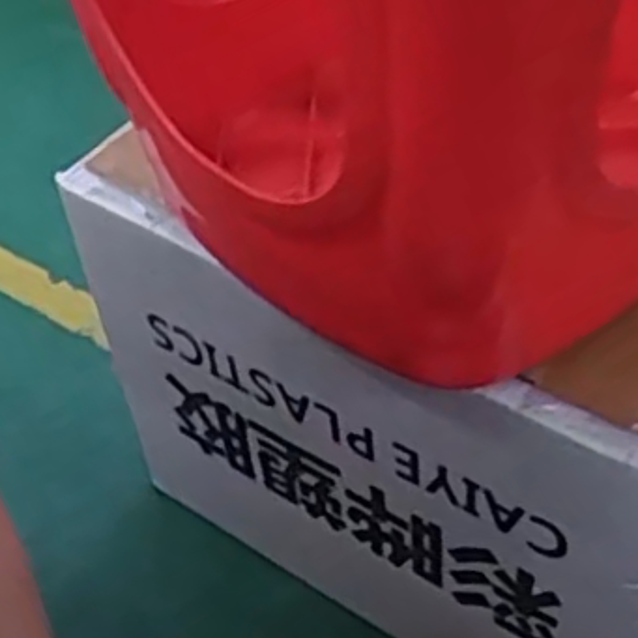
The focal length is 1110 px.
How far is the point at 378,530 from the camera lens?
2.233ft

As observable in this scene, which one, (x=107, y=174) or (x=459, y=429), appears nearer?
(x=459, y=429)

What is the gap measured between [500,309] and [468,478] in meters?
0.13

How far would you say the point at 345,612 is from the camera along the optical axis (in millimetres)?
784

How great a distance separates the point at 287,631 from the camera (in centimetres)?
77.9

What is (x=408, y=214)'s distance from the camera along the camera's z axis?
1.430 feet

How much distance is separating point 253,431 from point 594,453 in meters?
0.27

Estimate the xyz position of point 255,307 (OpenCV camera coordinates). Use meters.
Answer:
(-0.035, -0.005, 0.611)

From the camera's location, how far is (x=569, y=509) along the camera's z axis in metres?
0.53

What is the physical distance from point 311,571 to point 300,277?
0.32 m

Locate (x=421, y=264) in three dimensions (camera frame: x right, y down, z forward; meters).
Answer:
(0.042, -0.022, 0.460)

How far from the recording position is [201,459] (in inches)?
31.44

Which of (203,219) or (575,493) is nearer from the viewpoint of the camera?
(575,493)

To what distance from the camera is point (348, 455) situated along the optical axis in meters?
0.64

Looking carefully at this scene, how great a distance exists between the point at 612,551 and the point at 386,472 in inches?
5.87

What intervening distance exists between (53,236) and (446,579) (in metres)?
0.58

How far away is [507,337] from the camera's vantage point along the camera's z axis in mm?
503

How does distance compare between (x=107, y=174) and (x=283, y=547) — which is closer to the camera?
(x=107, y=174)

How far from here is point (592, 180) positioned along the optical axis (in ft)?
1.39

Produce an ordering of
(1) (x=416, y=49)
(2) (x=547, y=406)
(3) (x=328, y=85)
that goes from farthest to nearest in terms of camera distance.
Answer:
(3) (x=328, y=85) > (2) (x=547, y=406) > (1) (x=416, y=49)

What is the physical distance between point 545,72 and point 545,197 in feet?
0.21

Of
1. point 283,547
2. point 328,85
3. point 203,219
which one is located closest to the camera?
point 203,219

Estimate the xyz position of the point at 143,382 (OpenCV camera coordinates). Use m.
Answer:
(-0.122, 0.045, 0.765)
